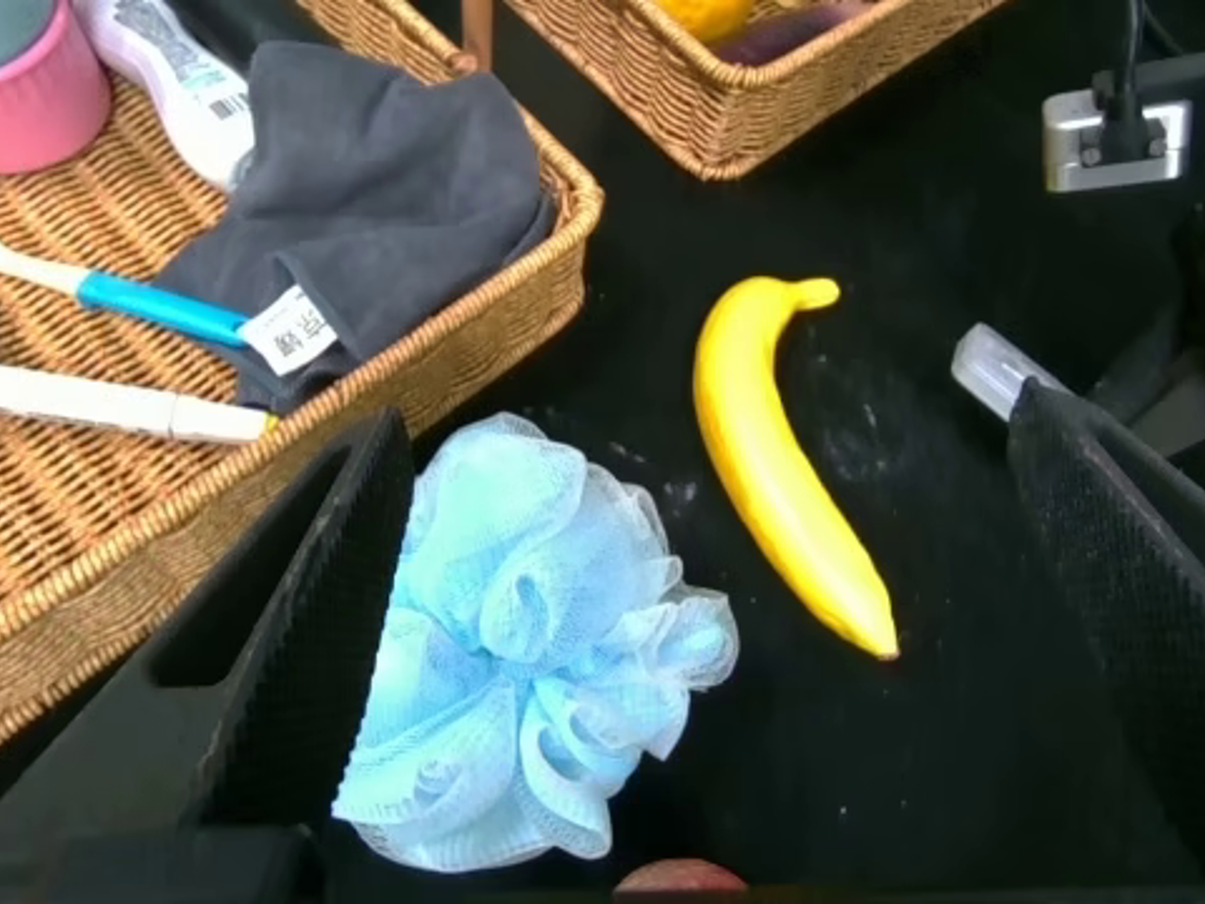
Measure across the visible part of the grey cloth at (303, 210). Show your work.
Physical size ≈ 16.0 cm
Edge pixels: (185, 292), (495, 78)
Size in the image = √((495 − 185)² + (292 − 78)²) = 377 px
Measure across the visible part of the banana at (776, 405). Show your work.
Physical size ≈ 15.4 cm
Edge pixels: (755, 280), (811, 612)
Size in the image = √((811 − 755)² + (612 − 280)²) = 337 px
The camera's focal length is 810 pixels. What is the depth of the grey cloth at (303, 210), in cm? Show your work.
Distance = focal length × physical size ÷ size in the image = 810 × 16.0 ÷ 377 = 34.4 cm
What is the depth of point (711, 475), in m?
0.365
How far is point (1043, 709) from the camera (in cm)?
34.3
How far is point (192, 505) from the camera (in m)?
0.258
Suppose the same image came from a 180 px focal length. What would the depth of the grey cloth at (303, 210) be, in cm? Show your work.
Distance = focal length × physical size ÷ size in the image = 180 × 16.0 ÷ 377 = 7.6 cm
